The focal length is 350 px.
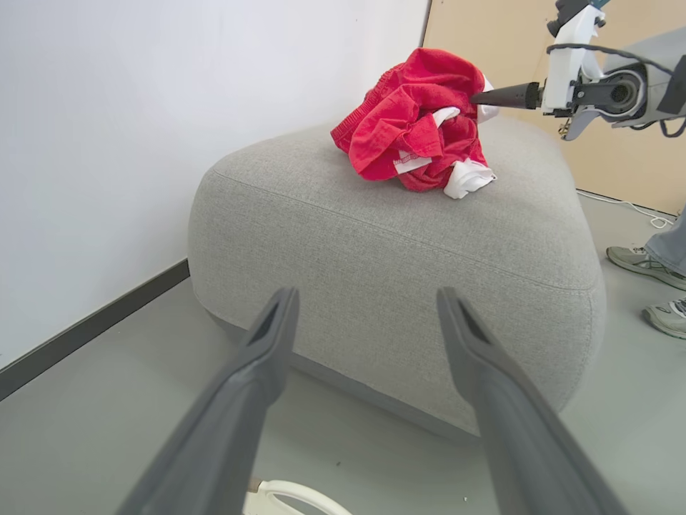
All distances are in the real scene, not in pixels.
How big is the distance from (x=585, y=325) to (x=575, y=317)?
0.015 metres

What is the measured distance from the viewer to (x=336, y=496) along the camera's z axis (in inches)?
17.27

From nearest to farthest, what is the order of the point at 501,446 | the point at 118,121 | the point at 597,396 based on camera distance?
1. the point at 501,446
2. the point at 118,121
3. the point at 597,396

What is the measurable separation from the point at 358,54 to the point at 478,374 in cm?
123.9

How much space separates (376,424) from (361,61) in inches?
43.18

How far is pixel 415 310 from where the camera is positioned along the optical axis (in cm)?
36.8

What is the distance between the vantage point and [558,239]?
0.360m

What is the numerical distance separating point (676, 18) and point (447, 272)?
5.602ft

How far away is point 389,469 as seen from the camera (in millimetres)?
469

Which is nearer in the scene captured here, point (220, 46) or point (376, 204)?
point (376, 204)

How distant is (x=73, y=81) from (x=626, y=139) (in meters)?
1.960

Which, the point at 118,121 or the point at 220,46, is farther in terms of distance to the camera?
the point at 220,46

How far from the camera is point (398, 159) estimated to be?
1.233ft

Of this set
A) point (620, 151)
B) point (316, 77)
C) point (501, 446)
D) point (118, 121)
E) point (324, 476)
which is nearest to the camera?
point (501, 446)

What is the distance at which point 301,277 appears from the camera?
0.417 meters

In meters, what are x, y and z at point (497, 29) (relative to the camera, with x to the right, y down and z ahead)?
(0.702, -1.039, 1.477)

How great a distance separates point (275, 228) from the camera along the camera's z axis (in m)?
0.417

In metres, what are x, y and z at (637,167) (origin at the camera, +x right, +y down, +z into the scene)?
(1.385, -0.426, 1.483)

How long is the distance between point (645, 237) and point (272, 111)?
1.455 meters

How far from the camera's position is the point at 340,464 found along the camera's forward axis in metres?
0.472

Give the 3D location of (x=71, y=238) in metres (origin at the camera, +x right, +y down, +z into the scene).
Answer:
(-0.394, -0.028, 0.528)

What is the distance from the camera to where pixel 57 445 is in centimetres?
46.3
